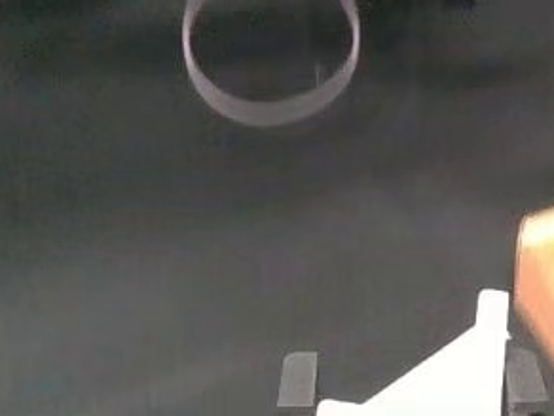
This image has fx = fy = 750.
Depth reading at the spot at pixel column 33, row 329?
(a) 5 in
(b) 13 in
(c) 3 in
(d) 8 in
(b) 13 in
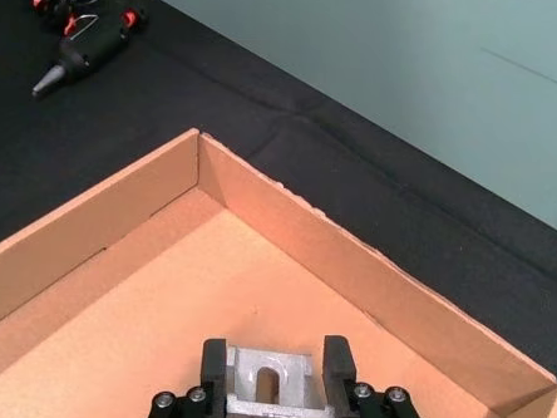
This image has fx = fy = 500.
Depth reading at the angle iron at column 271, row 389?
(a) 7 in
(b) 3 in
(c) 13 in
(a) 7 in
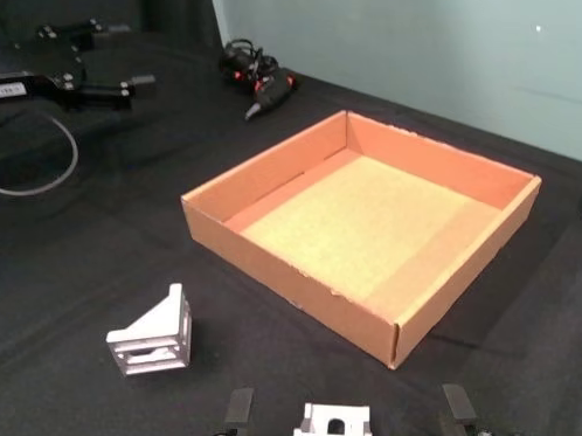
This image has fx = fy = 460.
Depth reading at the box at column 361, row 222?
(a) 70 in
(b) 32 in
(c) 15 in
(c) 15 in
